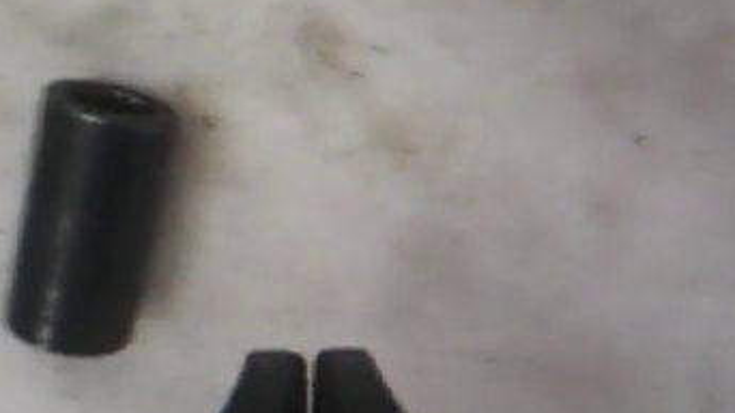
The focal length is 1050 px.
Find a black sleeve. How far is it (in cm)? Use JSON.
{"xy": [95, 216], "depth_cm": 13.7}
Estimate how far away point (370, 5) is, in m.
0.14
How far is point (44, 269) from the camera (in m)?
0.14
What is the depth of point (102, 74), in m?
0.14
